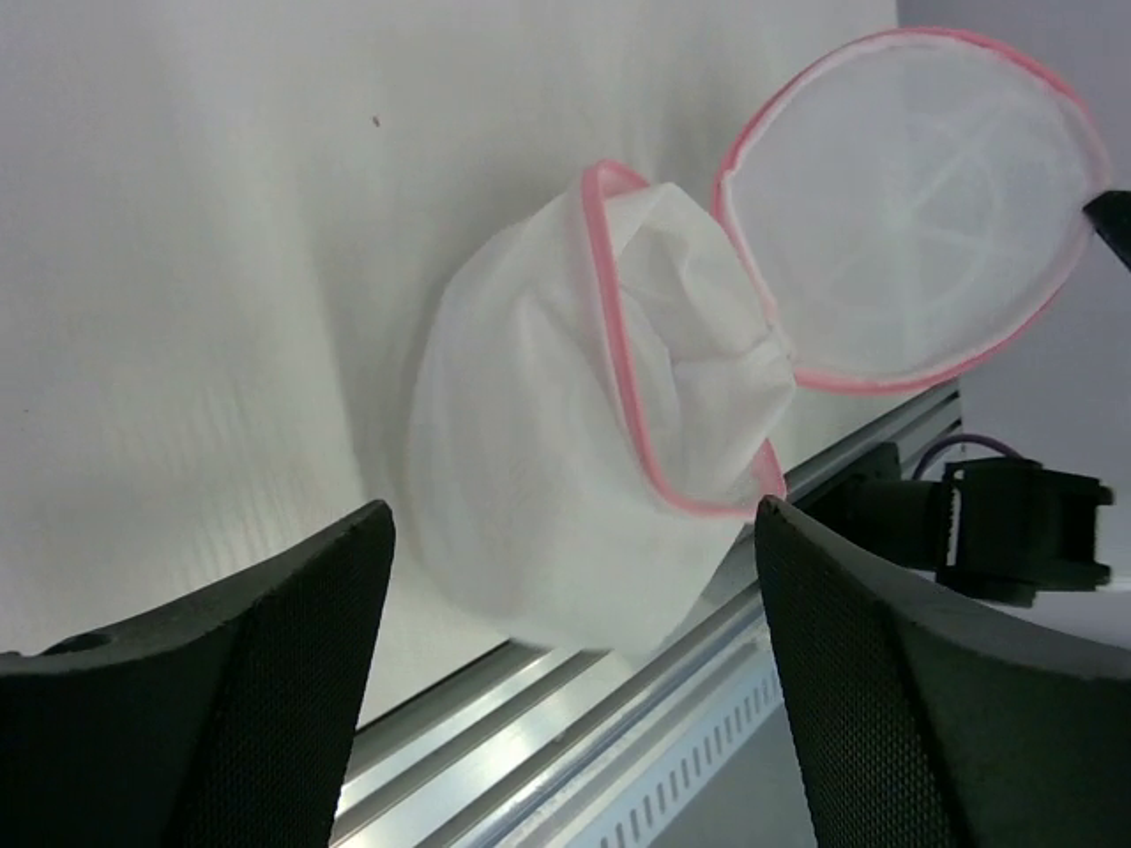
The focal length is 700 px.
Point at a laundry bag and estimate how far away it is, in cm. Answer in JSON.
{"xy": [690, 295], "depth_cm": 24.4}
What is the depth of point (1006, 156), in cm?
30.7
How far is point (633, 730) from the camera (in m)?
0.343
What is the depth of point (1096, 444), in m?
0.656
